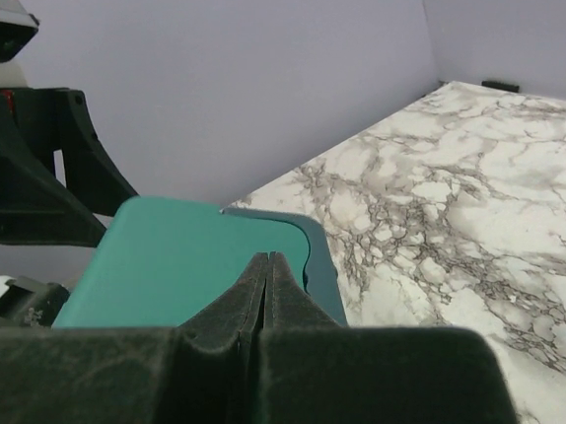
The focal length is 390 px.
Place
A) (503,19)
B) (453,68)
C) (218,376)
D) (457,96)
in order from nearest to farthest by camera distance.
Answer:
(218,376) → (503,19) → (457,96) → (453,68)

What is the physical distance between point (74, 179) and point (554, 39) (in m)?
0.65

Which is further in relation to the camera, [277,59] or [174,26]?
[277,59]

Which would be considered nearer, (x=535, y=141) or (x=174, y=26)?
(x=535, y=141)

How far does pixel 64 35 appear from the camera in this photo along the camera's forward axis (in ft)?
1.95

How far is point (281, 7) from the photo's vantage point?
67.5cm

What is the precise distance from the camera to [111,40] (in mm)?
618

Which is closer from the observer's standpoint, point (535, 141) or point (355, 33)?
point (535, 141)

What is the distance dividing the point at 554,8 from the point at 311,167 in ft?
1.40

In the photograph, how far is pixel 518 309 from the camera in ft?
1.13

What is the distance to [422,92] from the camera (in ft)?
2.71

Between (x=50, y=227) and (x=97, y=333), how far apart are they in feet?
0.91

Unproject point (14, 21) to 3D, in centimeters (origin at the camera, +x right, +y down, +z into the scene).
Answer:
(-17.6, -12.5, 25.2)

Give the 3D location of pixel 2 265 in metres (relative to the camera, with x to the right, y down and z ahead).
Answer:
(-0.522, 0.100, 0.716)

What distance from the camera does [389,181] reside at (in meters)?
0.58

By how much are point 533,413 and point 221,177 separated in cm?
61.6

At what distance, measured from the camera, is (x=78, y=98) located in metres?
0.32

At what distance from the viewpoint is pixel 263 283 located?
110mm

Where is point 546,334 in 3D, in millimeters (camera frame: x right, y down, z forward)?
(220, 102, 318)

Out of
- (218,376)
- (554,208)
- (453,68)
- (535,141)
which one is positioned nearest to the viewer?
(218,376)

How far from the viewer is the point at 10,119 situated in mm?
254

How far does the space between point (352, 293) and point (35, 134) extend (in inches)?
13.41

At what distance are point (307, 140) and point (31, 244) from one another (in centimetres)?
59.1
